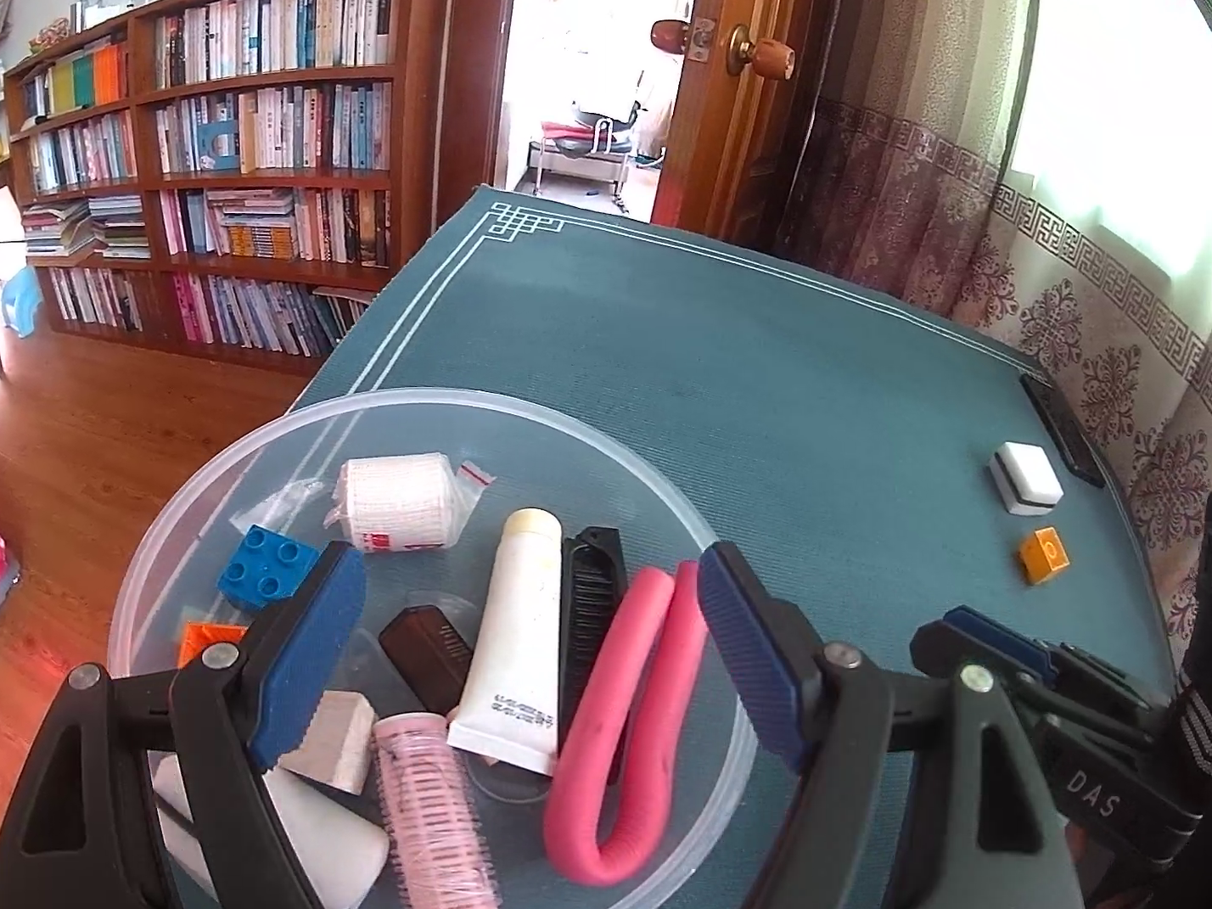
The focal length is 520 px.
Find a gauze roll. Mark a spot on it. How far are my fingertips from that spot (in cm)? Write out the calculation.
Where the fingertips would meet: pixel (529, 546), depth ≈ 13.1 cm
Gauze roll: pixel (401, 502), depth ≈ 18.2 cm
Ahead = object depth - fingertip depth = 18.2 - 13.1 = 5.1 cm
Right of the fingertips ≈ -4.6 cm
Down from the fingertips ≈ -0.2 cm
Straight-line distance = √(ahead² + right² + down²) = √(5.1² + (-4.6)² + (-0.2)²) = 6.9 cm
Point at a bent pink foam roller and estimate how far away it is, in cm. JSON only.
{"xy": [596, 737], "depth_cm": 13.0}
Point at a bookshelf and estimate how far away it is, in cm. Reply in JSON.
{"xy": [244, 171], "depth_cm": 105.2}
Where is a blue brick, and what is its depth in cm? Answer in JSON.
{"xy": [266, 574], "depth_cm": 16.5}
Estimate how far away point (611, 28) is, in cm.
306.5
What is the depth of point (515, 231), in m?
0.451
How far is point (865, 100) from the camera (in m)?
0.602
